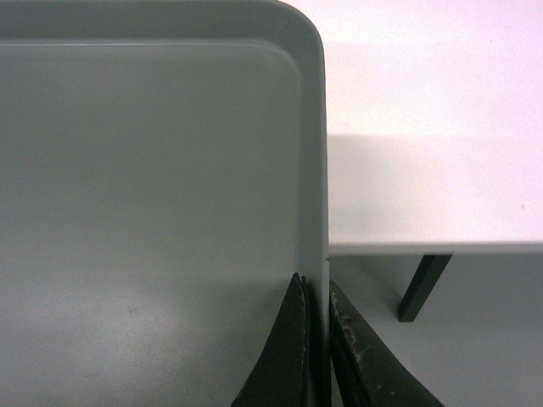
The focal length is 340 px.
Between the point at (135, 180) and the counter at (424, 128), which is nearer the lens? the point at (135, 180)
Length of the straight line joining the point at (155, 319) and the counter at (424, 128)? 229 mm
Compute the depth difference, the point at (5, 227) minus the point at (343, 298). 33 mm
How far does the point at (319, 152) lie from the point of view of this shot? 110 mm
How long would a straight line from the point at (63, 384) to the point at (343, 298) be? 85 mm
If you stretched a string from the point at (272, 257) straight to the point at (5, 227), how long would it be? 95 mm
